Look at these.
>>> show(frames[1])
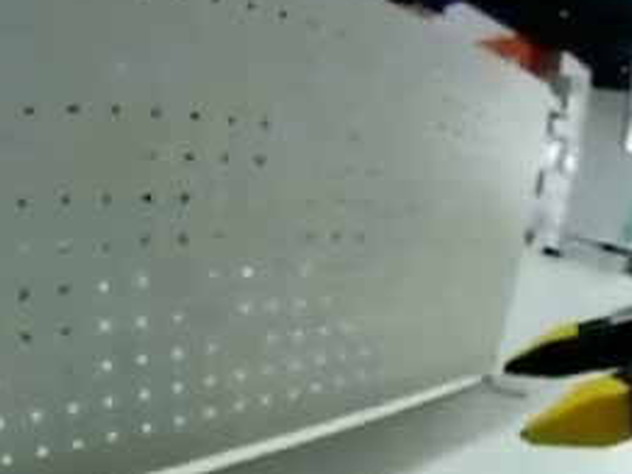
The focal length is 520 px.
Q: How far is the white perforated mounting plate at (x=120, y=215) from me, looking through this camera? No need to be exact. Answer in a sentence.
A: The camera is 12 inches from the white perforated mounting plate at (x=120, y=215).
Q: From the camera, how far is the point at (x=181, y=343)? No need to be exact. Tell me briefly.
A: 13 inches, roughly.
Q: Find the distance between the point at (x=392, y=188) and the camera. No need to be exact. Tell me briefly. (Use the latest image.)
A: Close to 17 inches.
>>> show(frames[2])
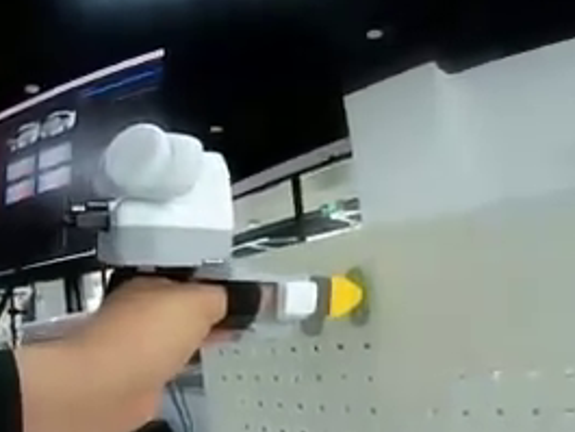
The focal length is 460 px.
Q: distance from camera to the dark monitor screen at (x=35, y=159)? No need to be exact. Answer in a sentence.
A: The camera is 29 inches from the dark monitor screen at (x=35, y=159).
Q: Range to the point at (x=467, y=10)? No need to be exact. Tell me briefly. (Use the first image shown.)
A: About 152 inches from the camera.
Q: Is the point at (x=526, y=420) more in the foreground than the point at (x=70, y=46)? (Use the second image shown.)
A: yes
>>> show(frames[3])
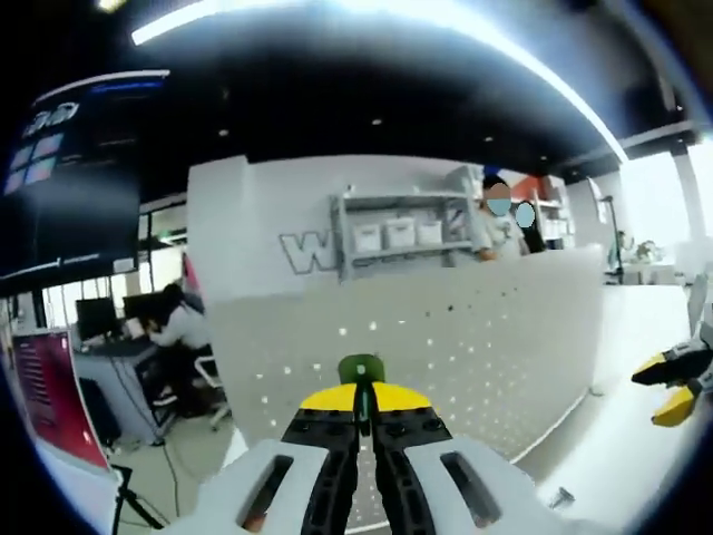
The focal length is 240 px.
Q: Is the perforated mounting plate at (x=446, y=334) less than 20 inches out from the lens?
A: yes
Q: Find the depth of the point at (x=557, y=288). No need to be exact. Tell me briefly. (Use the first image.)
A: 48 inches from the camera.
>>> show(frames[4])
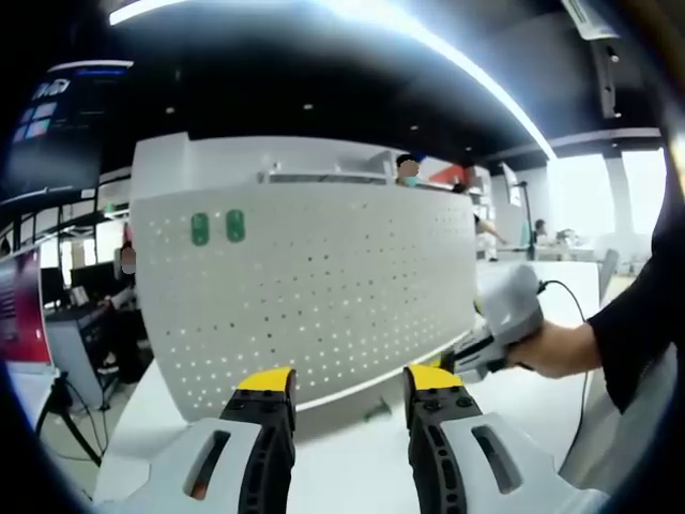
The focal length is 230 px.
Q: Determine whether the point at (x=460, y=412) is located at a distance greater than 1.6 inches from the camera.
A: yes
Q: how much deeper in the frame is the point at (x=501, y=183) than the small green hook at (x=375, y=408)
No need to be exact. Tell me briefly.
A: Roughly 151 inches farther from the camera.
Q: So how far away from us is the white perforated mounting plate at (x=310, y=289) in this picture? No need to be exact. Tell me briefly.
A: 13 inches, roughly.
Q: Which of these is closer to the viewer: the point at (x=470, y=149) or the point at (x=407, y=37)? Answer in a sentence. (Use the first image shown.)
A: The point at (x=407, y=37) is nearer the lens.
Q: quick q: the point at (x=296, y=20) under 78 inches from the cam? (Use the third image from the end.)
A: no
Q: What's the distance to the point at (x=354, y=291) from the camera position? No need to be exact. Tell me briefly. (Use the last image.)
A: About 15 inches.
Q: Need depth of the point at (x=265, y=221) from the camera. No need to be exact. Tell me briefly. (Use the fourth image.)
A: Roughly 12 inches.
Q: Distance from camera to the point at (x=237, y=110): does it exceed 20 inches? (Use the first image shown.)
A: no
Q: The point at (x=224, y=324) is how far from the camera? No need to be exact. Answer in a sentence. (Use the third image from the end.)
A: It's 10 inches away.
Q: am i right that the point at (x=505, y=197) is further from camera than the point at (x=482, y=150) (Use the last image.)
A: yes
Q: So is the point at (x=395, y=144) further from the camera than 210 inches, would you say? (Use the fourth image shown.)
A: no
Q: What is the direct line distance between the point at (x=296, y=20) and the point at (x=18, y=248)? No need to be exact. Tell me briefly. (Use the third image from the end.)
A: About 93 inches apart.
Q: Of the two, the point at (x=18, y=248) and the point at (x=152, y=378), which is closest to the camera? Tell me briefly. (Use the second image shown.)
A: the point at (x=152, y=378)
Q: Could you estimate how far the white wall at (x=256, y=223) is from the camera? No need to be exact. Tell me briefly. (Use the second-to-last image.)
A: Depth: 96 inches.
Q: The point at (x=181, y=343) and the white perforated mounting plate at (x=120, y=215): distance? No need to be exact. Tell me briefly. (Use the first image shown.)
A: Best guess: 4 inches.
